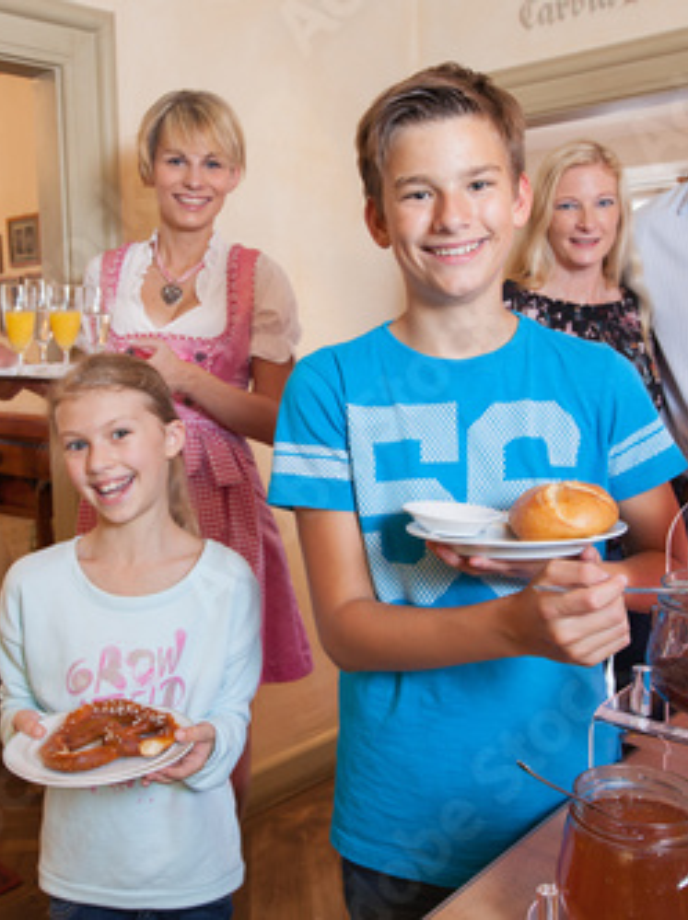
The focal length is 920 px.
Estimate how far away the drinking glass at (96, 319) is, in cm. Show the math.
Edges: (95, 285), (97, 351)
Real span: about 14.6 cm
Apparent span = sqrt((97 - 95)^2 + (351 - 285)^2) = 66 px
Distance from the camera = focal length * real span / apparent span = 920 * 14.6 / 66 = 203.5 cm
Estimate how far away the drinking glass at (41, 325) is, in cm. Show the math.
Edges: (38, 277), (42, 362)
Real span: about 19.3 cm
Apparent span = sqrt((42 - 38)^2 + (362 - 277)^2) = 85 px
Distance from the camera = focal length * real span / apparent span = 920 * 19.3 / 85 = 208.9 cm
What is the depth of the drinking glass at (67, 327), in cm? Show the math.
Edges: (65, 284), (65, 361)
Real span: about 17.3 cm
Apparent span = 361 - 284 = 77 px
Distance from the camera = focal length * real span / apparent span = 920 * 17.3 / 77 = 206.7 cm
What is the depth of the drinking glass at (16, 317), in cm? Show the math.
Edges: (14, 281), (21, 364)
Real span: about 18.9 cm
Apparent span = sqrt((21 - 14)^2 + (364 - 281)^2) = 83 px
Distance from the camera = focal length * real span / apparent span = 920 * 18.9 / 83 = 209.5 cm
